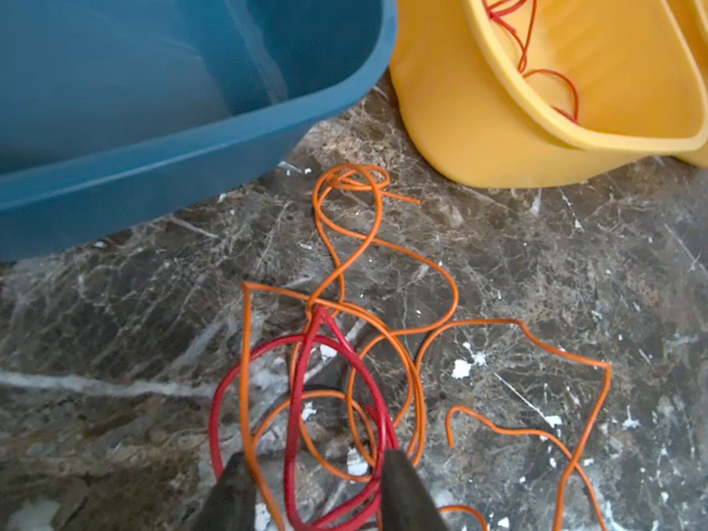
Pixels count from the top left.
Operator: From the camera's view, to reach the yellow plastic tray near (484, 127), which way must the deep blue plastic tub near (29, 64) travel horizontally?
Robot: right
Operator: If the gripper travels 200 mm the way it's pointing, do its fingertips pass the point level with the deep blue plastic tub near (29, 64)? Yes or no?
Robot: Yes.
Operator: Looking at the photo, should the gripper move up or down to increase its distance from the yellow plastic tray near (484, 127)?
Robot: down
Operator: If we drive the gripper forward 42 mm, do the fingertips go past the point where they'd be even with the yellow plastic tray near (484, 127)? Yes or no?
Robot: No.
Operator: Which vertical direction in the image leads the gripper away from the deep blue plastic tub near (29, 64)?
Robot: down
